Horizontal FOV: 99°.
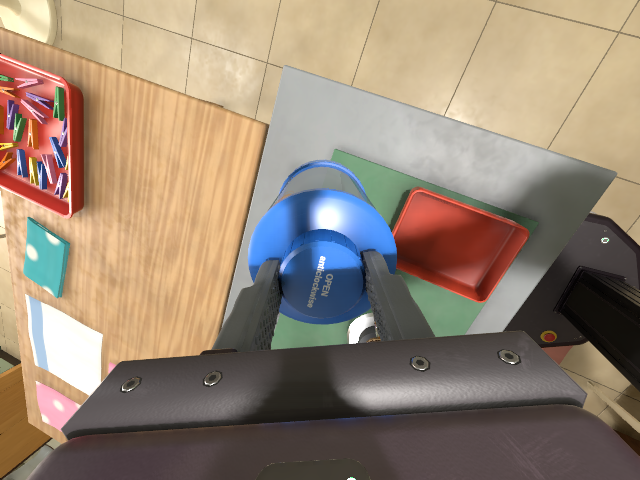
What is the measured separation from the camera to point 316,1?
1.11 meters

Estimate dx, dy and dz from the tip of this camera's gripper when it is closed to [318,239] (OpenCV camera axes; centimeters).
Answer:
(-0.2, -1.8, -2.0)

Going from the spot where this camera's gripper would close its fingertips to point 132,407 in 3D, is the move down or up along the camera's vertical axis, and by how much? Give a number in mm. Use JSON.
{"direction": "down", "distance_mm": 20}

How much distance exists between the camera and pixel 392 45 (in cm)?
108.2

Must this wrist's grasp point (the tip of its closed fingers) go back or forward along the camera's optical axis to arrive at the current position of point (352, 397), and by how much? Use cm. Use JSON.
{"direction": "back", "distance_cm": 10.4}

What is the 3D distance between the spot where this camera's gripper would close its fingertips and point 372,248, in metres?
0.03

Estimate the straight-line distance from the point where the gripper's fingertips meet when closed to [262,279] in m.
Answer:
0.04

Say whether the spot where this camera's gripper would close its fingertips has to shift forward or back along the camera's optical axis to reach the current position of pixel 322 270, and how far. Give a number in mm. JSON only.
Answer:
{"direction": "back", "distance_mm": 18}

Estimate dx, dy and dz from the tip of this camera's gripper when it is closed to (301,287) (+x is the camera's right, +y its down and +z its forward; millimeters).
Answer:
(-11, 8, -14)

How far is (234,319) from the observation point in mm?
110

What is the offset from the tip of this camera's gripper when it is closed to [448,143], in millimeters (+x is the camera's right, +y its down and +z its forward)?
(199, -168, 265)

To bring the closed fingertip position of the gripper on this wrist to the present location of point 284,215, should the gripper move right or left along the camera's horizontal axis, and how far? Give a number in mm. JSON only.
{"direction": "left", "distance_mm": 21}

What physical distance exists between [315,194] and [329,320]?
0.277 ft

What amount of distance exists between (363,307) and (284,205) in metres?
0.08

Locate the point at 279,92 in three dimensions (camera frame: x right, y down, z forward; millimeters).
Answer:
(-70, -255, 475)

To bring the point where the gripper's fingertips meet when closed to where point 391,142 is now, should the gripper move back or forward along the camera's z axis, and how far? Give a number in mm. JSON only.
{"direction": "forward", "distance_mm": 287}

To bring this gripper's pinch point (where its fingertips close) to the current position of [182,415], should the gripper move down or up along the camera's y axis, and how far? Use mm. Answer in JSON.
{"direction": "down", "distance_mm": 20}

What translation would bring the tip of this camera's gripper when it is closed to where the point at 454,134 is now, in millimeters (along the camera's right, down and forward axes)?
(205, -180, 259)

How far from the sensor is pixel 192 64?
1.32 m

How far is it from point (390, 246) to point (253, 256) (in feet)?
0.27
